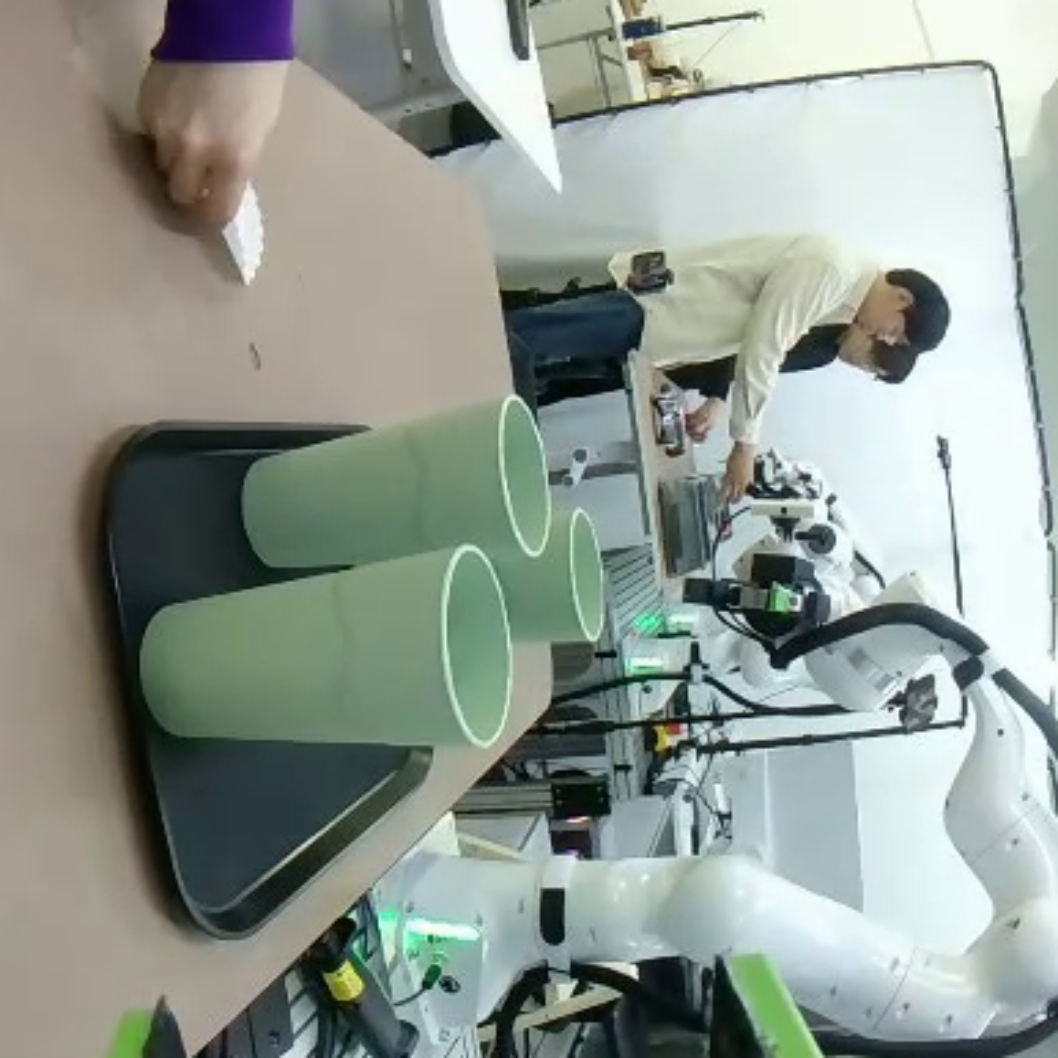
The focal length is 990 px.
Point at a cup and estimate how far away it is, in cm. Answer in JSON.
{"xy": [387, 650], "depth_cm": 38.1}
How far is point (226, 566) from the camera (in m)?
0.52
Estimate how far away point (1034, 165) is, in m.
3.71
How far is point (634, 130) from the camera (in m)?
3.53
